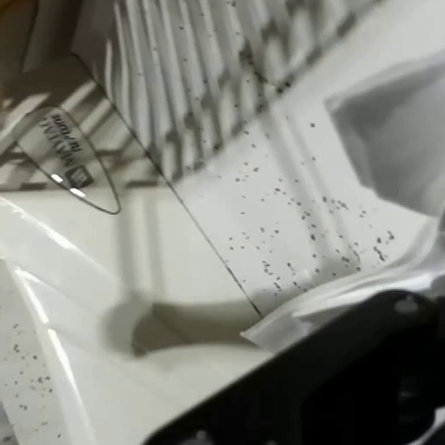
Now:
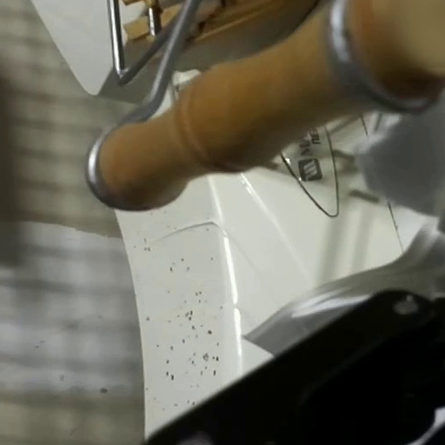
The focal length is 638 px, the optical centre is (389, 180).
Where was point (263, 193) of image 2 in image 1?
[38, 213]
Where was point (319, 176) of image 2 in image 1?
[90, 180]
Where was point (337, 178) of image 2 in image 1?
[109, 176]
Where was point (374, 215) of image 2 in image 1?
[156, 201]
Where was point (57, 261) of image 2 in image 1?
out of view
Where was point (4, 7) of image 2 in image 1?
out of view
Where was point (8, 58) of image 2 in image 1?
out of view
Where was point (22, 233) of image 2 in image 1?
out of view
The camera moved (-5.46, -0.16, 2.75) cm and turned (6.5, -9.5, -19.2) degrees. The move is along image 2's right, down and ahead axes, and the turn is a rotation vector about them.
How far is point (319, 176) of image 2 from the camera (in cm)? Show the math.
Same point in image 1: (90, 180)
Lens distortion: small
With the camera's turn undone = (90, 180) rotated by (-6.5, 9.5, 19.2) degrees = (213, 174)
Disparity in x = 213 - 319 = -106 px
Pixels from centre = 213 - 389 = -176 px
Depth = (focal length * move right - pixels from centre * move ahead) / disparity = (638 * (-5.46) - (-176) * 2.75) / (-106) = (-3483.48 - (-484)) / (-106) = -2999.48 / (-106) = 28.3 cm
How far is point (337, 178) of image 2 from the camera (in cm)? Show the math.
Same point in image 1: (109, 176)
Lens distortion: small
With the camera's turn undone = (109, 176) rotated by (-6.5, 9.5, 19.2) degrees = (230, 176)
Disparity in x = 230 - 337 = -107 px
Pixels from centre = 230 - 389 = -159 px
Depth = (focal length * move right - pixels from centre * move ahead) / disparity = (638 * (-5.46) - (-159) * 2.75) / (-107) = (-3483.48 - (-437.25)) / (-107) = -3046.23 / (-107) = 28.5 cm
